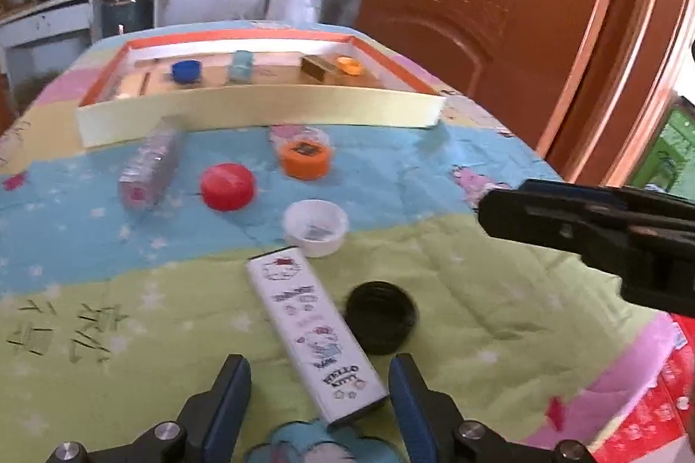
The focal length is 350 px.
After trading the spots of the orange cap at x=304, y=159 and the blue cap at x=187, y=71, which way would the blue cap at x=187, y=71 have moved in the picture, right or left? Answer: right
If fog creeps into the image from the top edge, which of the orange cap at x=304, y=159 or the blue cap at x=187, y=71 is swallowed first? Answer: the blue cap
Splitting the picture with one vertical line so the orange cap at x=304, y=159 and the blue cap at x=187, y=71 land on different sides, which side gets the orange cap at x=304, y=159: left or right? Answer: right
